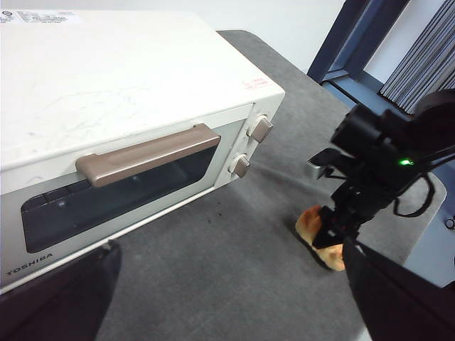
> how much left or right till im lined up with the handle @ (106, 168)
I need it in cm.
9.7 cm left.
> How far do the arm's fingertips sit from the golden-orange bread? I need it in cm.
Approximately 40.1 cm.
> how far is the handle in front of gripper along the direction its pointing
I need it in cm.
Approximately 12.8 cm.
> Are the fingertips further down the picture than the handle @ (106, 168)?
Yes.
